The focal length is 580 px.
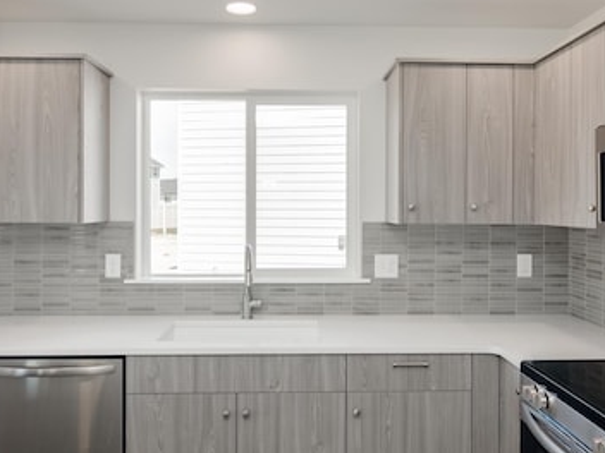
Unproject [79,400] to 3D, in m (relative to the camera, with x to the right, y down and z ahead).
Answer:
(-0.87, 0.68, 2.33)

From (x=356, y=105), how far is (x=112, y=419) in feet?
6.20

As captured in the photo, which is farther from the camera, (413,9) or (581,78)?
(413,9)

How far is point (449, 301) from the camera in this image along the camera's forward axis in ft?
9.90

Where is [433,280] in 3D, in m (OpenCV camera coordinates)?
(0.68, 0.28, 3.02)

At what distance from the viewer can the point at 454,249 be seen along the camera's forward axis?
3.01m

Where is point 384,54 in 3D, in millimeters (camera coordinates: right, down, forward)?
(423, -894, 2979)

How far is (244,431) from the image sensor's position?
2.38 m

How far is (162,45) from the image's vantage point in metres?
2.96

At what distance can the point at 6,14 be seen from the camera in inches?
111

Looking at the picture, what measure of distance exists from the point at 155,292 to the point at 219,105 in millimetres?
1028

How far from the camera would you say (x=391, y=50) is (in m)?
2.98

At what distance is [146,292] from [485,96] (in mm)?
1911

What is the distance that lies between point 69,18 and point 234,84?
34.0 inches

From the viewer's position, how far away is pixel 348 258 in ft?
10.2

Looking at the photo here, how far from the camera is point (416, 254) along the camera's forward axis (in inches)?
119

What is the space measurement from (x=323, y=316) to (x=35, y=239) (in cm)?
151

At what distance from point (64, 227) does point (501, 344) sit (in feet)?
7.05

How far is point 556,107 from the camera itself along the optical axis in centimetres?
247

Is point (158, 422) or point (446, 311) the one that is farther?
point (446, 311)

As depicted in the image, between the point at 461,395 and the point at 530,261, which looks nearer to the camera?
the point at 461,395
